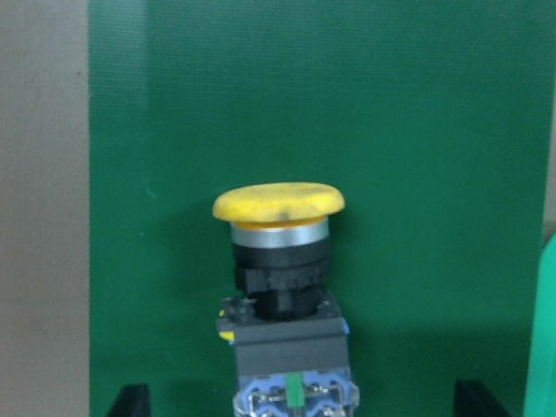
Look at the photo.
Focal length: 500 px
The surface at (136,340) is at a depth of 16.0 centimeters.
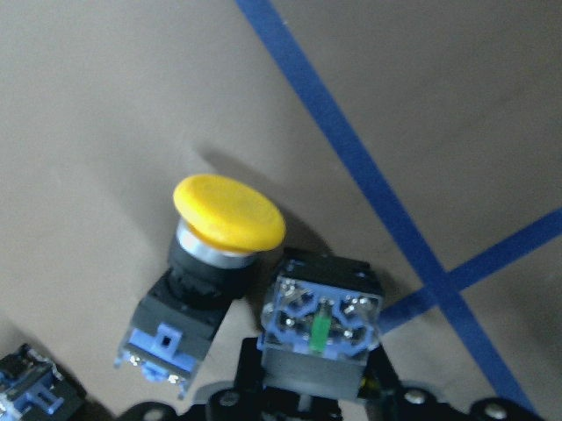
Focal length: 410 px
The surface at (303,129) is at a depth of 15.4 centimeters.
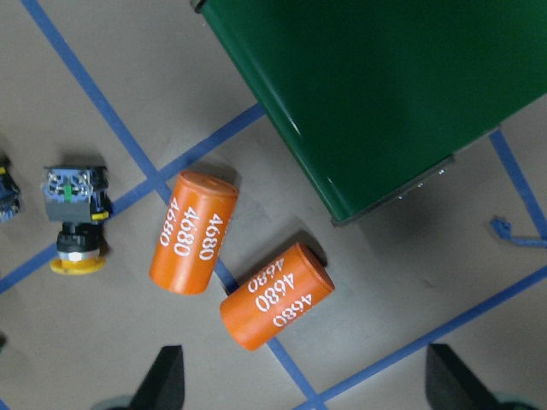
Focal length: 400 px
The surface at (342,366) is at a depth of 34.8 centimeters.
